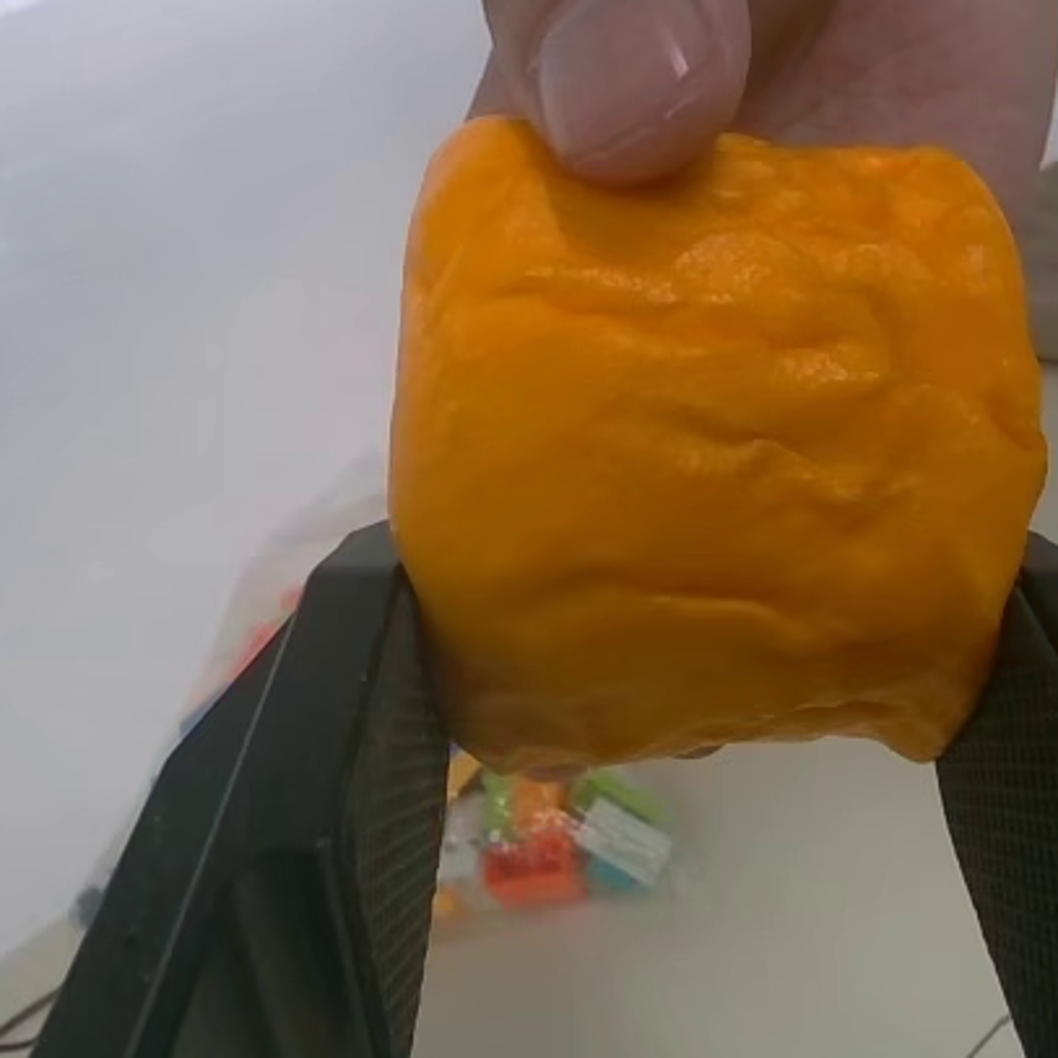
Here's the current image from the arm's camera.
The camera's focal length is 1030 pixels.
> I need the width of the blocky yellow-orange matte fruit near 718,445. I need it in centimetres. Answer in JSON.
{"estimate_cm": 5.1}
